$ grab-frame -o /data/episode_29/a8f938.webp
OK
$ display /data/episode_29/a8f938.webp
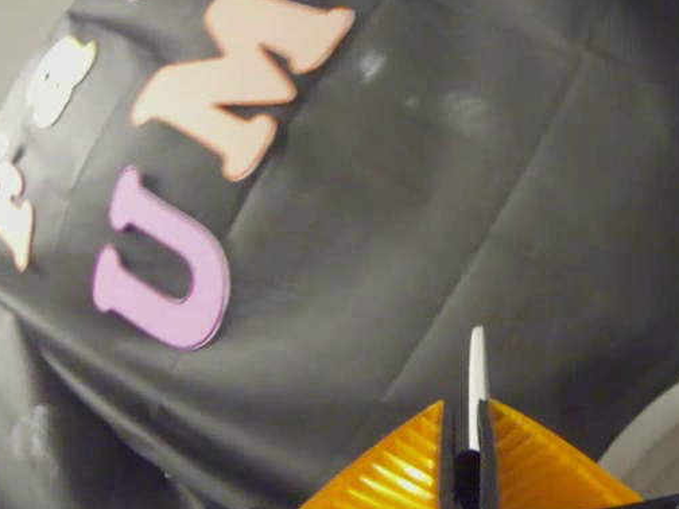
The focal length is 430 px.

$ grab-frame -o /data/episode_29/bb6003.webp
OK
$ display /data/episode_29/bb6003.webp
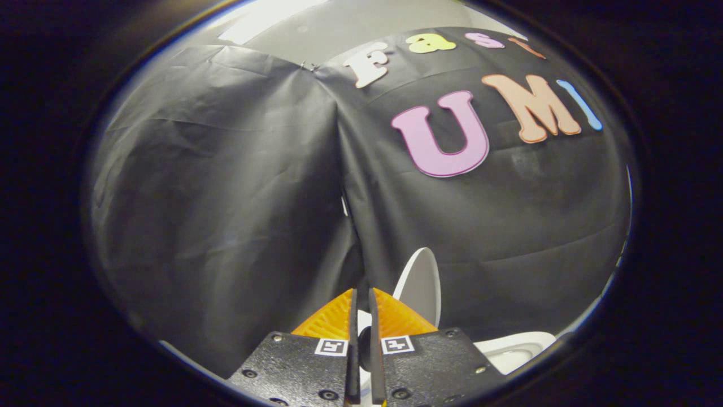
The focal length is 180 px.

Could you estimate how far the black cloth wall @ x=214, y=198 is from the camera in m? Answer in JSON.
{"estimate_m": 0.315}
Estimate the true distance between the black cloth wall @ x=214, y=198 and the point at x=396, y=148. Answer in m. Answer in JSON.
{"estimate_m": 0.547}
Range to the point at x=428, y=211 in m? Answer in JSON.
{"estimate_m": 0.496}
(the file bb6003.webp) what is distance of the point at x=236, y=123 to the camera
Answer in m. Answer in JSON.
{"estimate_m": 0.401}
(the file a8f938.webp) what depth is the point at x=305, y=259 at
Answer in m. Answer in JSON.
{"estimate_m": 0.595}
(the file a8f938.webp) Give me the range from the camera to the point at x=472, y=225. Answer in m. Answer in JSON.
{"estimate_m": 0.509}
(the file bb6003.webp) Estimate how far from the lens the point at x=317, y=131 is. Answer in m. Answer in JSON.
{"estimate_m": 0.592}
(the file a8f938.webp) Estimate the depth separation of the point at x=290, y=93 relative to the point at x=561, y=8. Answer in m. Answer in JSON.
{"estimate_m": 0.153}
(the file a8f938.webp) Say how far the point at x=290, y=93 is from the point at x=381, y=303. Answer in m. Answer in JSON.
{"estimate_m": 0.366}
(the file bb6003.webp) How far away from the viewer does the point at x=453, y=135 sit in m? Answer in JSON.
{"estimate_m": 0.447}
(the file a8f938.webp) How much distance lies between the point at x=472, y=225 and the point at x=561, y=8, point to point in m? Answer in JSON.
{"estimate_m": 0.377}
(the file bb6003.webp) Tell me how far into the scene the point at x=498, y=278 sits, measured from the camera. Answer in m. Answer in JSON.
{"estimate_m": 0.374}
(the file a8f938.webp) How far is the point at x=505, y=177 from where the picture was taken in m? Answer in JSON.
{"estimate_m": 0.490}
